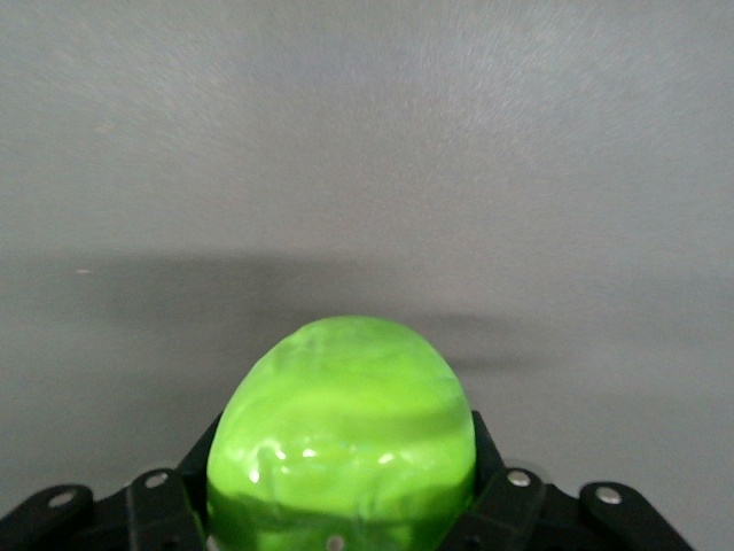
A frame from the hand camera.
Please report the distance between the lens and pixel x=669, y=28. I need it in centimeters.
17.5 cm
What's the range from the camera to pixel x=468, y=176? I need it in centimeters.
18.8 cm
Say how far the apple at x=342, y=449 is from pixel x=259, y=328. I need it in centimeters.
10.6 cm
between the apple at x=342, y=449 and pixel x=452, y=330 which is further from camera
pixel x=452, y=330
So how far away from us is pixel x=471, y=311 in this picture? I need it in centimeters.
20.0 cm
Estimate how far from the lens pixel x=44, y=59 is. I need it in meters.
0.181 m
